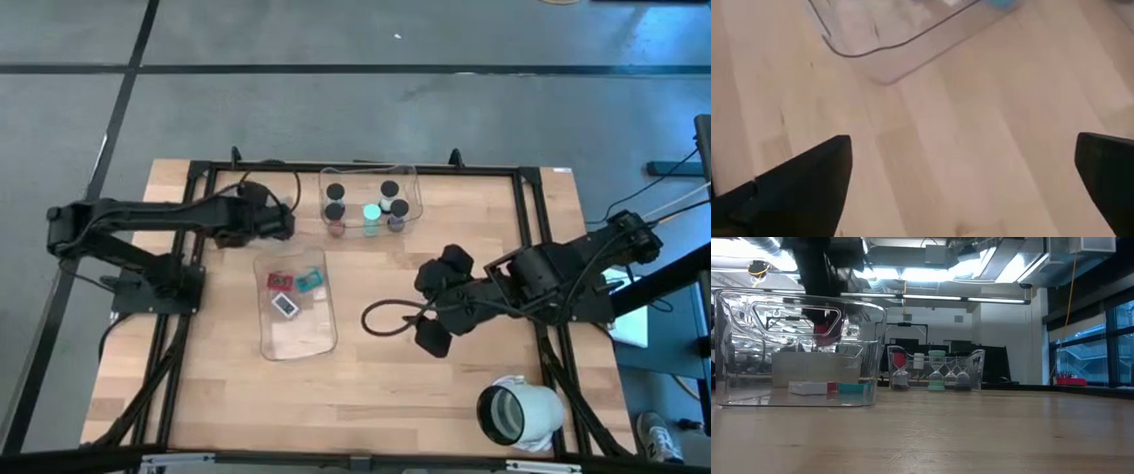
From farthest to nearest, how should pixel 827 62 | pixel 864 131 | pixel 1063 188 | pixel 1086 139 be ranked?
pixel 827 62, pixel 864 131, pixel 1063 188, pixel 1086 139

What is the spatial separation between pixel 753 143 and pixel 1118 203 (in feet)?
1.36

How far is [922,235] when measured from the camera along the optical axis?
0.38 m

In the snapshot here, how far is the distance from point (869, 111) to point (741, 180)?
16.2cm

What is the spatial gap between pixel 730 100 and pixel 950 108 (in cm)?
26.6

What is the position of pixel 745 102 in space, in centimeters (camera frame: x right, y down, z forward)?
(-21.2, -1.9, 43.8)

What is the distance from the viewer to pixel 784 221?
7.1 cm

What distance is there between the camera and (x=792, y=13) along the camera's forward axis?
46.3 centimetres

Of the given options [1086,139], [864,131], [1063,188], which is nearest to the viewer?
[1086,139]

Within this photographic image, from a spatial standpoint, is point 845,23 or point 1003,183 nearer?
point 1003,183

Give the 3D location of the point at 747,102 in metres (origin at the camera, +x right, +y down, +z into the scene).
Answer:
(-0.211, -0.019, 0.438)

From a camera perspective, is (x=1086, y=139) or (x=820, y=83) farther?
(x=820, y=83)

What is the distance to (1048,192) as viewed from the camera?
371 mm

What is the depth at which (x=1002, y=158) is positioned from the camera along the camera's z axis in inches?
15.16

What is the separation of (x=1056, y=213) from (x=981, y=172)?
0.08 metres

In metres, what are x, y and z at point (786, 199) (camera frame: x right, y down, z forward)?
(-0.026, 0.016, 0.072)

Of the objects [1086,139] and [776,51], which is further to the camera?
[776,51]

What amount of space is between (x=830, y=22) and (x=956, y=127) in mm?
209

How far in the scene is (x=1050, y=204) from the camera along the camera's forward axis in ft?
1.21

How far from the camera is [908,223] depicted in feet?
1.25

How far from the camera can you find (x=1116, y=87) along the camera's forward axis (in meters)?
0.39

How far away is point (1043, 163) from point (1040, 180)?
0.02 meters

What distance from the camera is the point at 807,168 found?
3.26 inches
